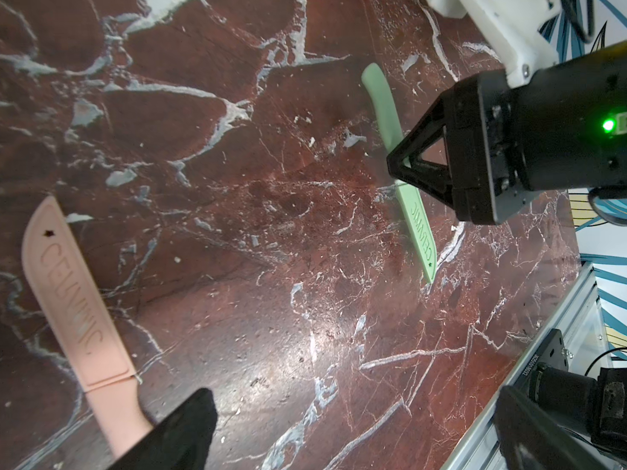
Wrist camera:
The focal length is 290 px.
Measured at the fingertips, my distance to the sage green knife at (416, 223) is 0.182 metres.
From the end effector fingertips to the pink knife at (78, 309) it is 0.134 metres.
